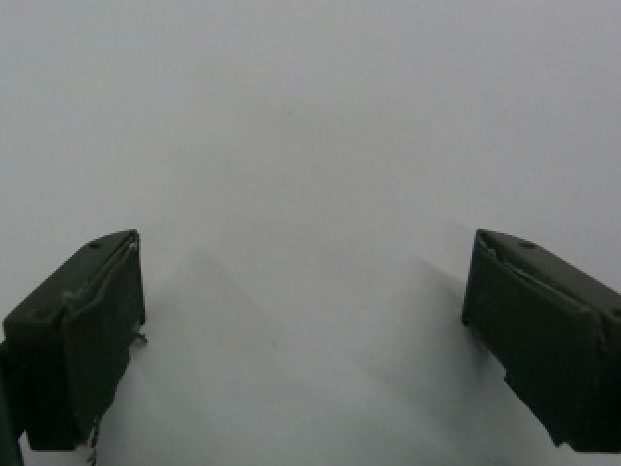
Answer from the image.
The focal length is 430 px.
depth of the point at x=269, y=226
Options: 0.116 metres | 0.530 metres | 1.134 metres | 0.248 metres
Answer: 0.116 metres
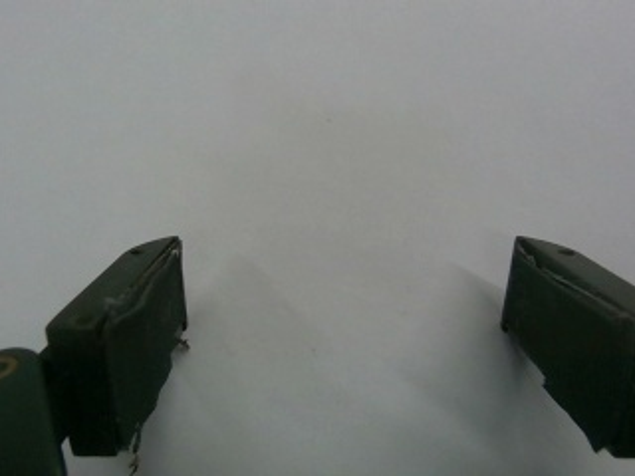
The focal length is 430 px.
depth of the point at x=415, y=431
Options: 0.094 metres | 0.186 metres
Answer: 0.094 metres
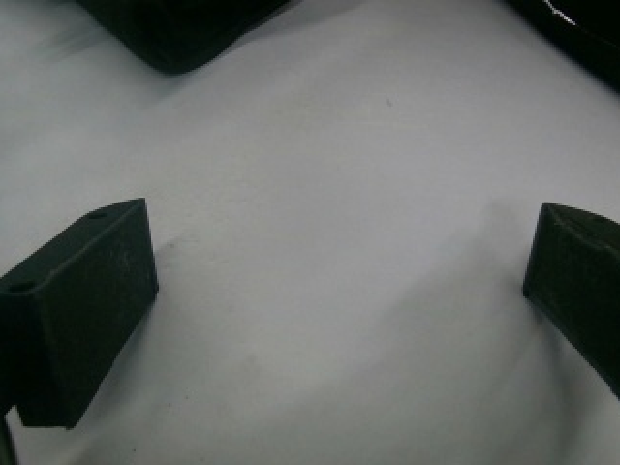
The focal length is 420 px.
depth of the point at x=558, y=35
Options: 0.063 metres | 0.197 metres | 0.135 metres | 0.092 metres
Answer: 0.135 metres
